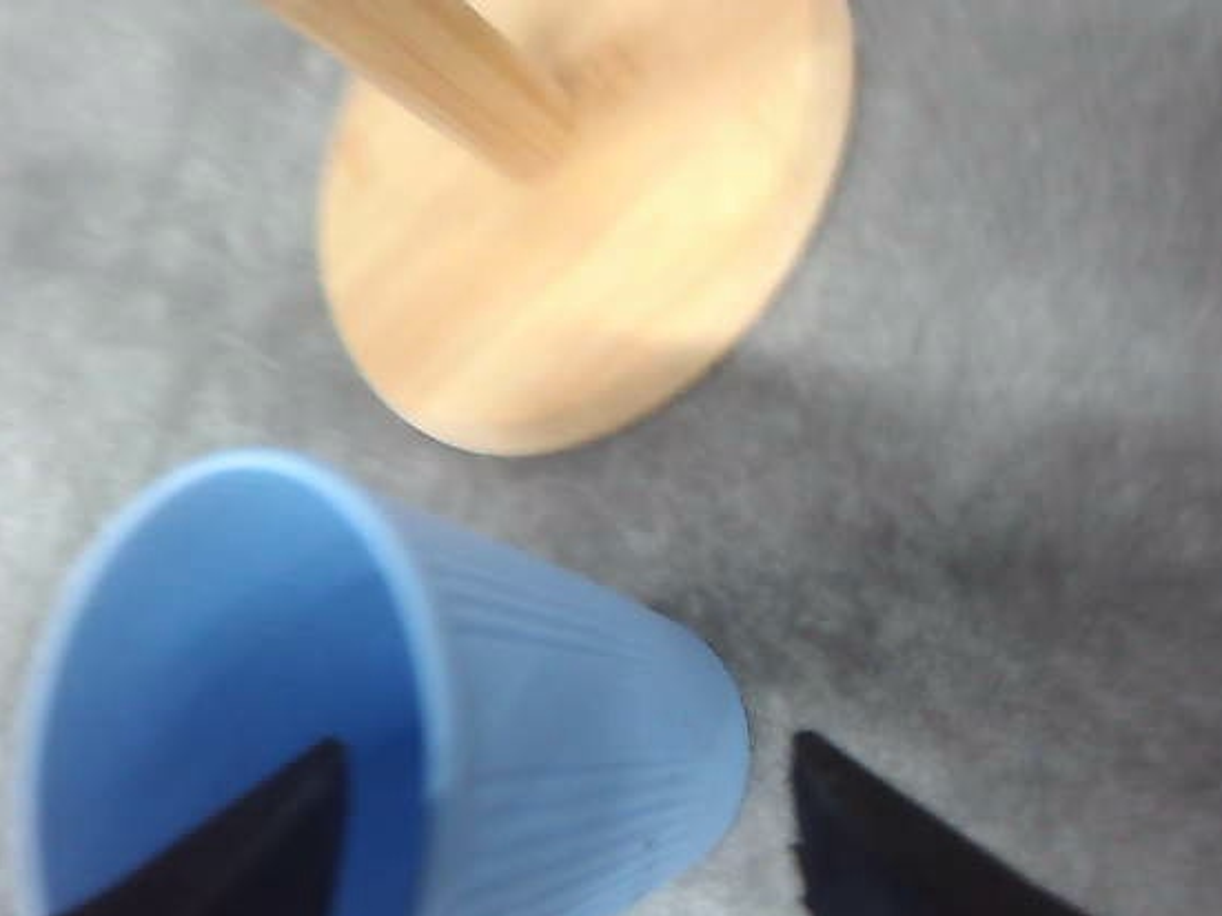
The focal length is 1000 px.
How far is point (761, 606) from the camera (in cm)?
20.3
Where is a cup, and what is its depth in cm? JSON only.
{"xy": [542, 737], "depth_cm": 12.2}
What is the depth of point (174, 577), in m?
0.148
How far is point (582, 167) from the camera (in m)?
0.227
